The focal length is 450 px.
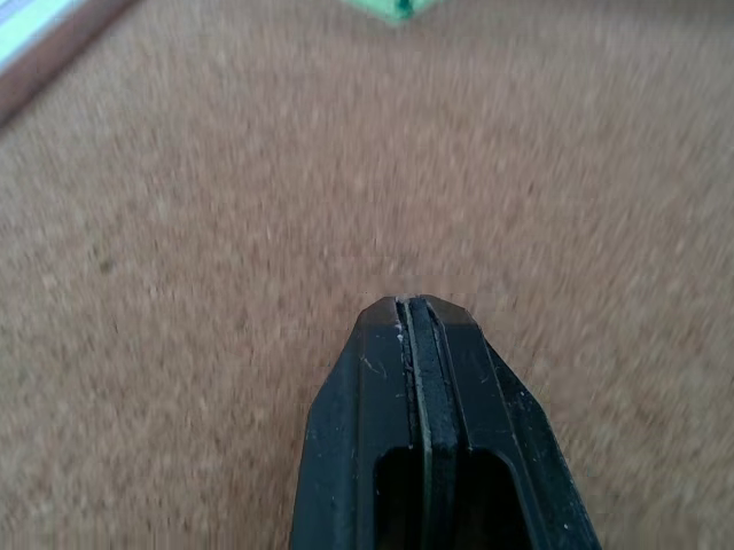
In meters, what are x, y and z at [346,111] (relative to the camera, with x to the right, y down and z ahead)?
(-0.006, -0.053, 0.143)

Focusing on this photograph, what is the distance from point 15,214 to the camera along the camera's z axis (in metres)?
0.12

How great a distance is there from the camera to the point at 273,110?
0.14 m

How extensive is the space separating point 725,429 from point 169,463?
0.388ft

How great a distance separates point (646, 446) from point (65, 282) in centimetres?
13.9

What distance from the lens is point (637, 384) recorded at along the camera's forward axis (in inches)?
3.98

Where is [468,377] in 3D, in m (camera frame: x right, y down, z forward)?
(0.015, 0.015, 0.068)

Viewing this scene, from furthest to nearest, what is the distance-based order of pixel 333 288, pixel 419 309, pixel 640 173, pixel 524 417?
1. pixel 640 173
2. pixel 333 288
3. pixel 419 309
4. pixel 524 417

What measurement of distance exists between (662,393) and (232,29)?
17.8 cm

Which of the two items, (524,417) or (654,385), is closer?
(524,417)

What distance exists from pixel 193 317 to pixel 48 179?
0.07 metres

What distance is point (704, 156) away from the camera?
0.14 m

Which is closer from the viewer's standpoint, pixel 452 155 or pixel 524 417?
pixel 524 417

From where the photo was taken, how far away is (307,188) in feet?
0.42

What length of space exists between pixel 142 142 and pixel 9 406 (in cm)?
8.0

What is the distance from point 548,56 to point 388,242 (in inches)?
4.00

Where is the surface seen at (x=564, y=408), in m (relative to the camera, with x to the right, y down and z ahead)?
(0.043, 0.029, 0.098)

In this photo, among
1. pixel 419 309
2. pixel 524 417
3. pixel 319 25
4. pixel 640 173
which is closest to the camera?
pixel 524 417

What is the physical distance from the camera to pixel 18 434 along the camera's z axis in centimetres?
9.3

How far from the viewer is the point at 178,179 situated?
12.8 centimetres

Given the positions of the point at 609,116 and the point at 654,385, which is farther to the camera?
the point at 609,116

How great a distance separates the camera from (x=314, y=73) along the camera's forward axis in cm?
15.2

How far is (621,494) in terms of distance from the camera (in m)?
0.09
